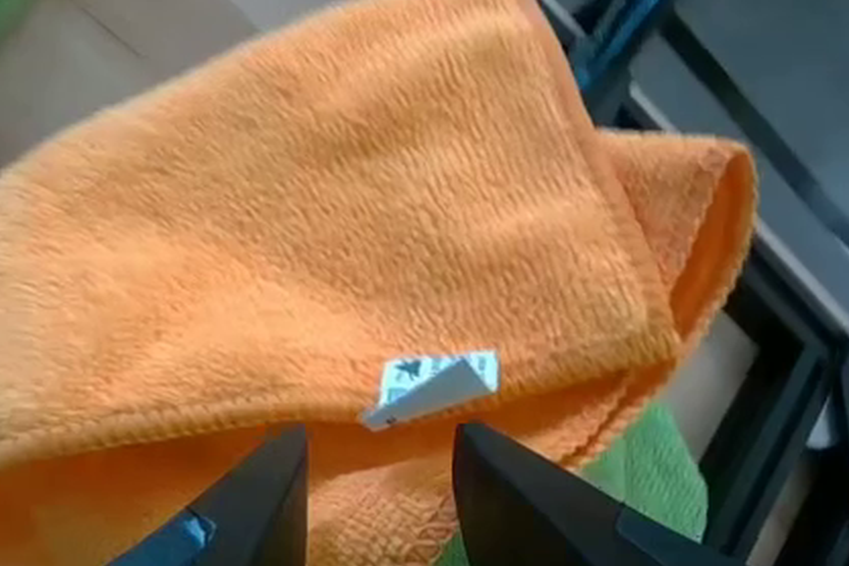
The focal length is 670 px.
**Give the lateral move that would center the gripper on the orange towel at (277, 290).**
Left 2.2cm

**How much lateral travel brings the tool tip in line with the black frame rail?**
Right 14.8cm

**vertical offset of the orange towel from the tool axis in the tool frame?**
Up 1.8cm

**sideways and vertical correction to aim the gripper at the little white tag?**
Right 0.6cm and up 0.9cm

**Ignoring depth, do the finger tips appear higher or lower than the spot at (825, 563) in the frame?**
Higher

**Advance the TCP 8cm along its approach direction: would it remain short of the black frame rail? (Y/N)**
Y

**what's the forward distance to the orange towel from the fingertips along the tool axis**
Approx. 4.0cm

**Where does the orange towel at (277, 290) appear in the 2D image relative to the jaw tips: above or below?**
Above

